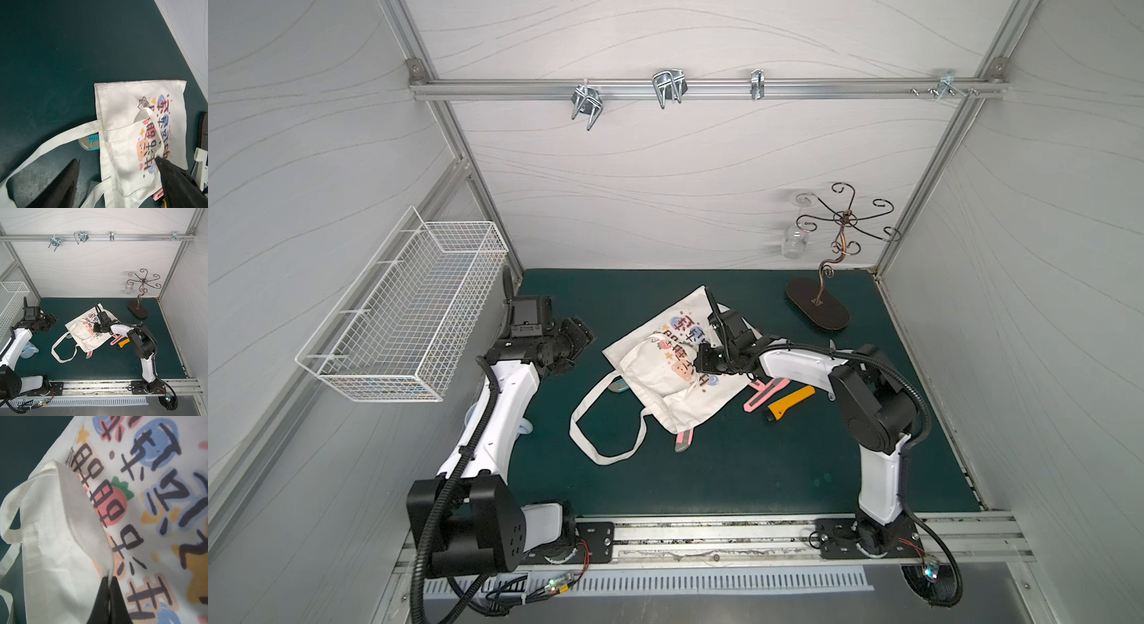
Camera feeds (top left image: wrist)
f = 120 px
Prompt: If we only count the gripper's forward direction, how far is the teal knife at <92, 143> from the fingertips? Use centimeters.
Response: approx. 13.0 centimeters

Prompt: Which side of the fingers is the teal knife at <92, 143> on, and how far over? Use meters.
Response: left: 0.063 meters

